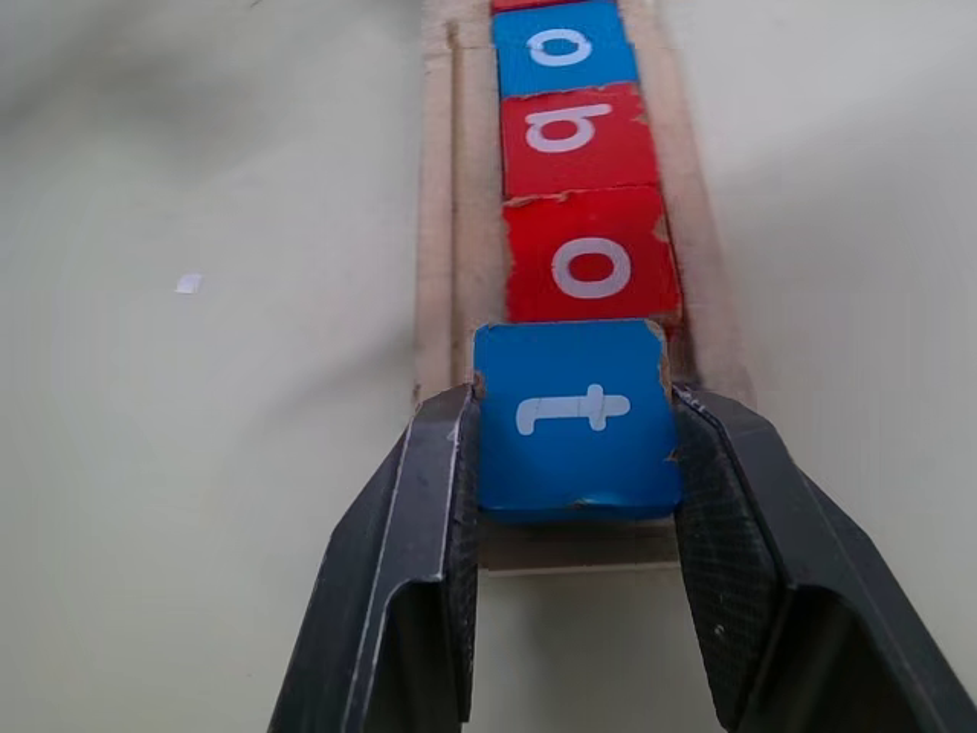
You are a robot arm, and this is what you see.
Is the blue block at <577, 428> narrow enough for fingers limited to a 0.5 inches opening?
No.

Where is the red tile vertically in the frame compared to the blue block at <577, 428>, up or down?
Up.

